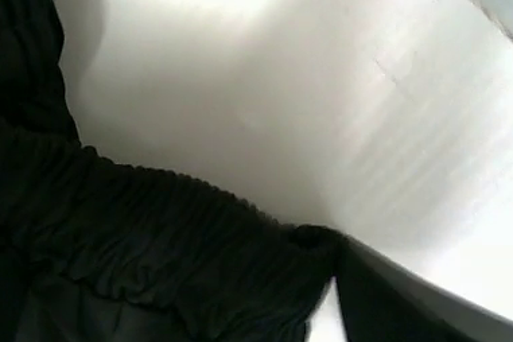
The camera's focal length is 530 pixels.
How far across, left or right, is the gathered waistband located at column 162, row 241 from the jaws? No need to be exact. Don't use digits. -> Three millimetres to the left
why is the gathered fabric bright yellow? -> it isn't yellow, the gathered fabric is black or very dark.
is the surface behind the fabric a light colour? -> yes, it's whitish
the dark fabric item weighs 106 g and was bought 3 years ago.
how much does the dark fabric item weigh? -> 106 g
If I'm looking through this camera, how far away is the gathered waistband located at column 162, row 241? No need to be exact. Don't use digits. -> One hundred thirty-one millimetres
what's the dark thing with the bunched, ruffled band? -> it looks like a piece of clothing with a gathered elastic band.
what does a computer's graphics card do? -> it processes and renders the images shown on the screen.
